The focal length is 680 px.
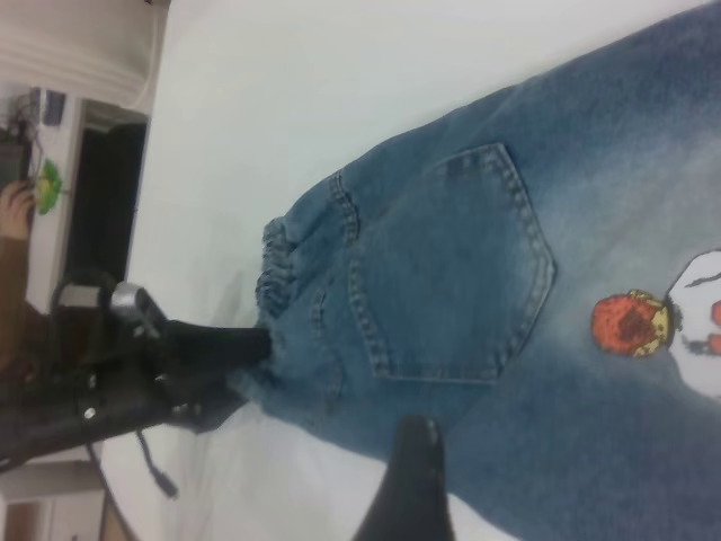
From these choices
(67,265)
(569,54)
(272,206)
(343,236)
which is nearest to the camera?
(569,54)

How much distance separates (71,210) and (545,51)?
57.85 inches

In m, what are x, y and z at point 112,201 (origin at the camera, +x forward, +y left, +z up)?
(1.741, 0.613, 0.192)

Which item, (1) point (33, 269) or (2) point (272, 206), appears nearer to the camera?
(2) point (272, 206)

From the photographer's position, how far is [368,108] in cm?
48.8

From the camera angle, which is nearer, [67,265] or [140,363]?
[140,363]

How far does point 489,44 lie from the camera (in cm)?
40.5

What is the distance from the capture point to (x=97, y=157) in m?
1.708

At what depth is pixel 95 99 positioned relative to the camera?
88.4 centimetres

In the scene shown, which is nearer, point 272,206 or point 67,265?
point 272,206

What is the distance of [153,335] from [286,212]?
0.137m

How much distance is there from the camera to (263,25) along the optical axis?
24.45 inches

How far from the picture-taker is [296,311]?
469 mm

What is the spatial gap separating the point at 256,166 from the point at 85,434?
10.84 inches

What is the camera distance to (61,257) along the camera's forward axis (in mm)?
1622

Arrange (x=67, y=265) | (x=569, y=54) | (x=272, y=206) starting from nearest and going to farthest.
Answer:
(x=569, y=54), (x=272, y=206), (x=67, y=265)

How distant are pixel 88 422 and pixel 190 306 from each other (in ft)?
0.863

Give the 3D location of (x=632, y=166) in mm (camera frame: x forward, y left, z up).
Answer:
(289, -116, 46)

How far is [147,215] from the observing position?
2.610 feet

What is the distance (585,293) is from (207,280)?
0.429m

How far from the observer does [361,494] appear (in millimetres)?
437

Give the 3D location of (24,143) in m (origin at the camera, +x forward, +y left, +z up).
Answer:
(1.859, 0.888, 0.358)

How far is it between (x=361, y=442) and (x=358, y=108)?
0.239 metres
